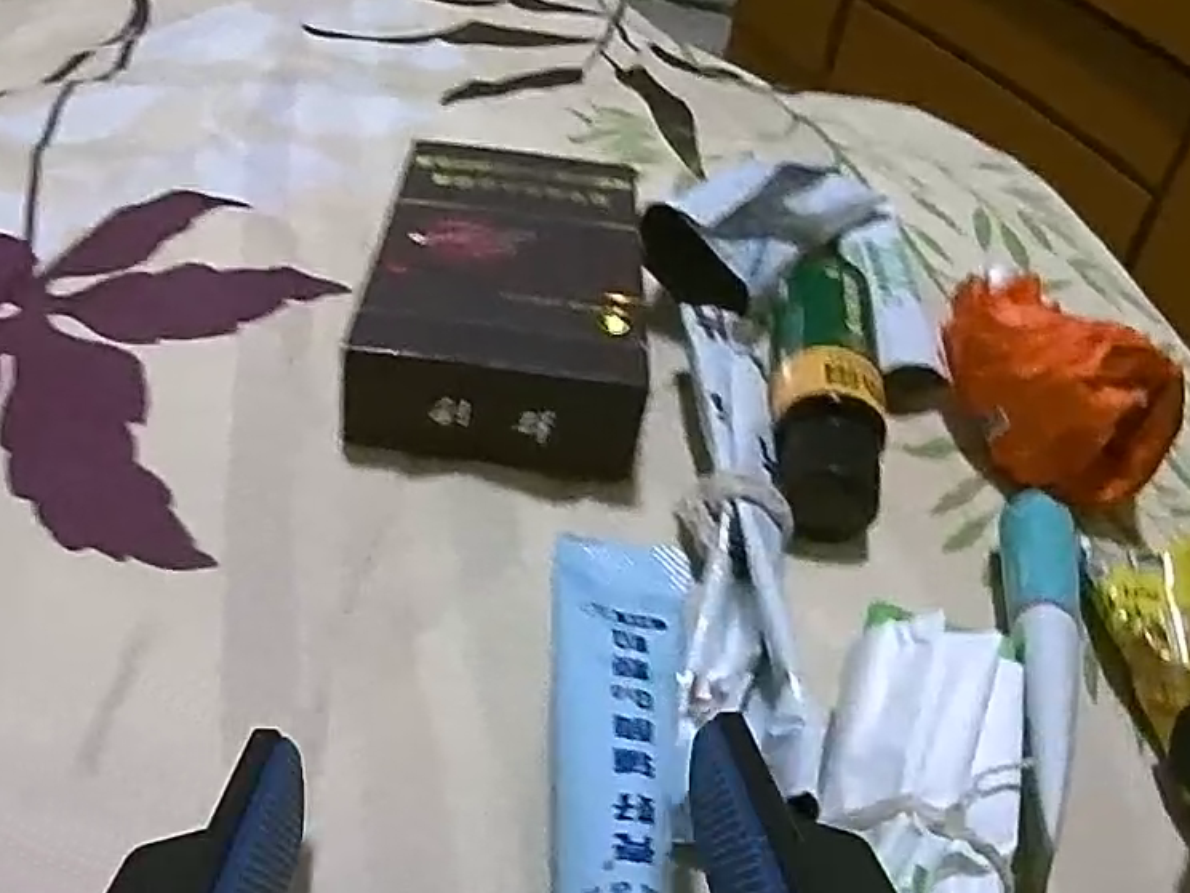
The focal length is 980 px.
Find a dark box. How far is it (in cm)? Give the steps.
Position in the image: (501, 340)
Opposite edges: (365, 286), (643, 328)
Span in the image = √((643 − 365)² + (328 − 286)²) = 281 px
Actual span ≈ 5.3 cm
Depth = focal length × actual span ÷ span in the image = 980 × 5.3 ÷ 281 = 18.5 cm
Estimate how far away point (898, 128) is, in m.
0.320
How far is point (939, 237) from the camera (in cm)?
26.5
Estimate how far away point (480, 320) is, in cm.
17.6
